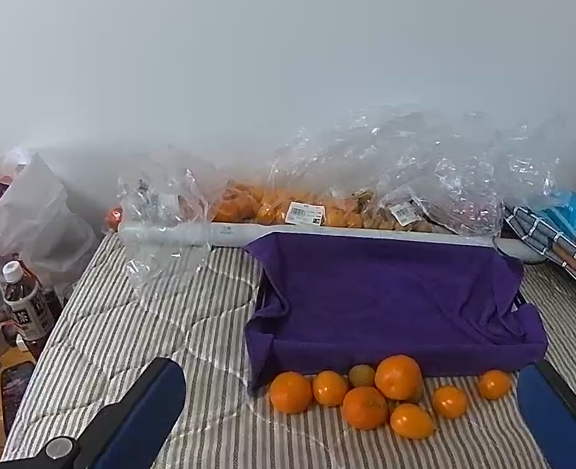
> distance from camera to pixel (x=432, y=68)? Use cm.
Around 61 cm.
> I'd like to know how much farther pixel (x=530, y=57) is than pixel (x=451, y=396) from where the camera is. Use cm.
Around 26 cm.
> Is pixel (x=321, y=452) at less than 13 cm from the camera?
No.
> Could you estimate how far pixel (x=501, y=275) is from the camera? Use cm.
Around 49 cm.
> Where along the depth axis is pixel (x=445, y=240), counting from the camera? Use cm.
Around 56 cm.
> Is the separation between pixel (x=169, y=2) and the camera under 100 cm?
Yes.
> how far is it pixel (x=445, y=240) to pixel (x=530, y=57)
Use cm.
Around 40 cm.
